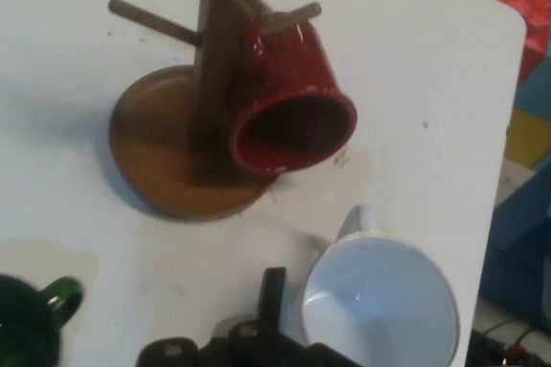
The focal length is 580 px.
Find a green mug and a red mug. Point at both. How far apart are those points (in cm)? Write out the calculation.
Green mug: pixel (33, 315), depth ≈ 36.1 cm
Red mug: pixel (292, 119), depth ≈ 49.9 cm
Difference in the image plane ≈ 20.8 cm
Depth difference = 49.9 − 36.1 = 13.8 cm
Straight-line distance = √(difference in the image plane² + depth difference²) = √(20.8² + 13.8²) = 25.0 cm
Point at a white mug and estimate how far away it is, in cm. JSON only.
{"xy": [376, 301], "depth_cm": 44.5}
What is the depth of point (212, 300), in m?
0.447
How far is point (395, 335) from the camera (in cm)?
43.8
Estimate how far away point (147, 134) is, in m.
0.487
